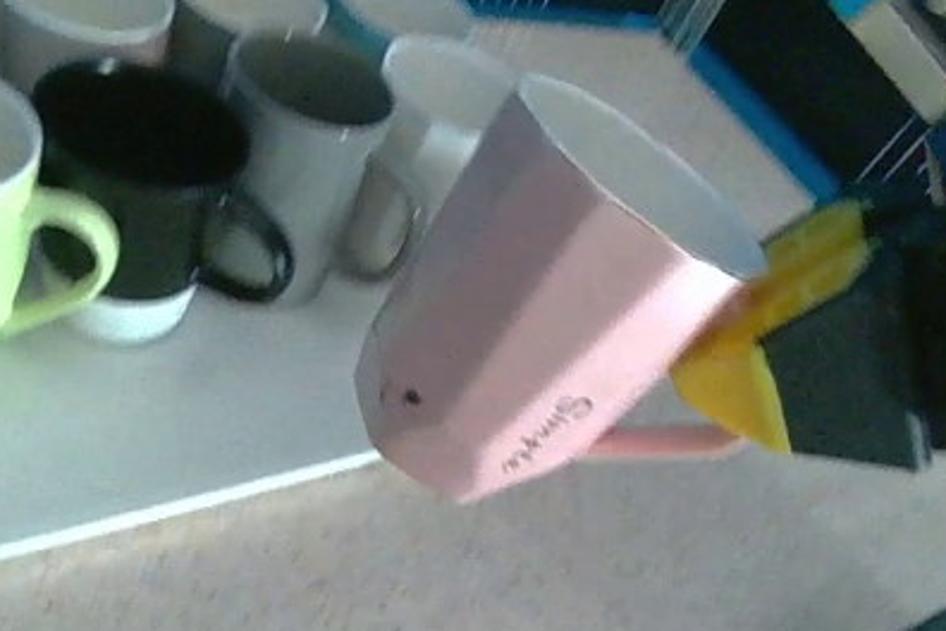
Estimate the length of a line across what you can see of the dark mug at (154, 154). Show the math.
True size: about 10.7 cm
Edge pixels: (136, 64), (185, 308)
Apparent size = sqrt((185 - 136)^2 + (308 - 64)^2) = 249 px
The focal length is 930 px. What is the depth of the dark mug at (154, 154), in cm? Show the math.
Distance from the camera = focal length * true size / apparent size = 930 * 10.7 / 249 = 40.0 cm
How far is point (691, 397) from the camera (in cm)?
26.9
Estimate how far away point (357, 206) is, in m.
0.446
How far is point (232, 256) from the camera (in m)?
0.422
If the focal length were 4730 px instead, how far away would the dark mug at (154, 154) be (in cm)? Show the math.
Distance from the camera = focal length * true size / apparent size = 4730 * 10.7 / 249 = 203.3 cm
